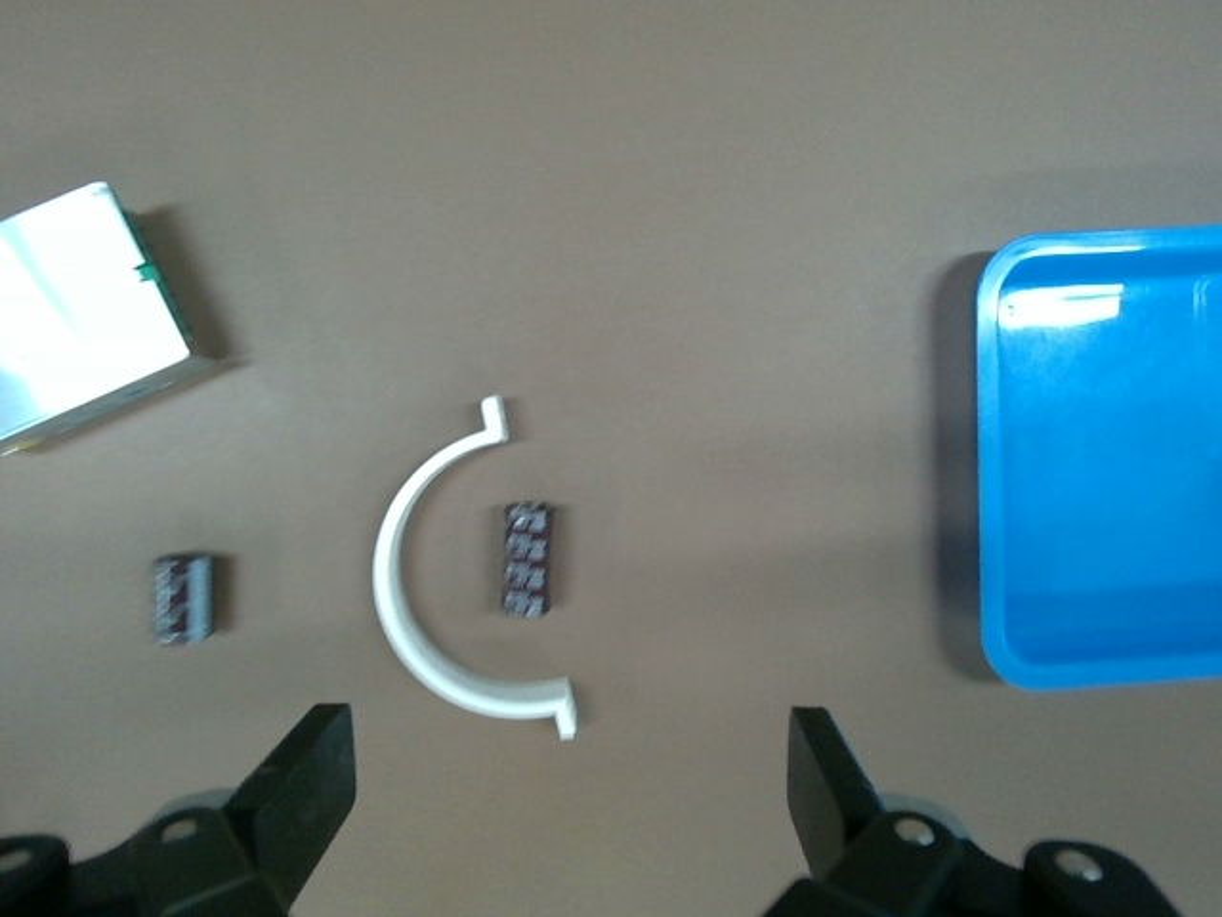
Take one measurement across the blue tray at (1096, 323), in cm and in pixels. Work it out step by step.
True size ≈ 26.2 cm
Opposite edges: (1099, 234), (1099, 684)
Size in the image = 684 - 234 = 450 px
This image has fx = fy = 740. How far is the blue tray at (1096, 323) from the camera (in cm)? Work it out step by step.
Distance from the camera = focal length * true size / size in the image = 740 * 26.2 / 450 = 43.1 cm
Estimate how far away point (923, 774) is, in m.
0.466
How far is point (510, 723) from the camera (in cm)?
44.9
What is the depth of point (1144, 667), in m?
0.435
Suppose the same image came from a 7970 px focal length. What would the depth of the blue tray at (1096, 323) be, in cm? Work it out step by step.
Distance from the camera = focal length * true size / size in the image = 7970 * 26.2 / 450 = 464.0 cm
